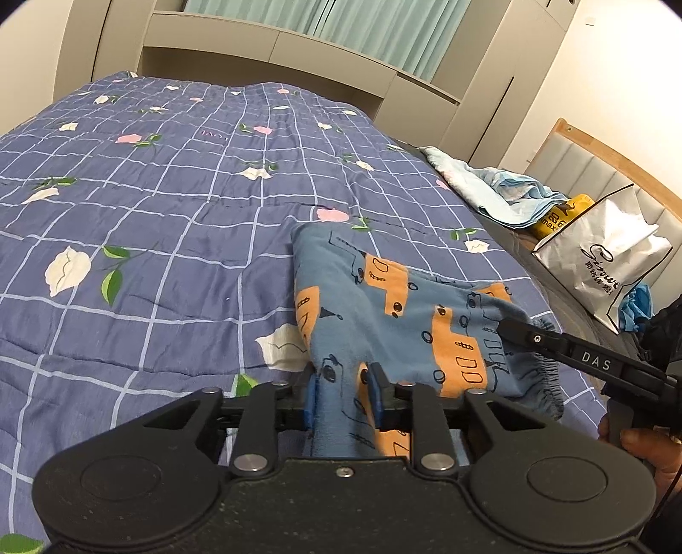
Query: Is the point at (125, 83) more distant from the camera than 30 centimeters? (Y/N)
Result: Y
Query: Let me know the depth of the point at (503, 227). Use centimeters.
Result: I'd estimate 83.1 centimeters.
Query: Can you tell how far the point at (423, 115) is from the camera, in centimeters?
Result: Looks like 162.9 centimeters.
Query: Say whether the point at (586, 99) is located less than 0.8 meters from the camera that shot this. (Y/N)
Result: N
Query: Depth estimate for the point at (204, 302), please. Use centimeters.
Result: About 21.2 centimeters.
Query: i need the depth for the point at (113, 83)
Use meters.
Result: About 0.618 meters from the camera.
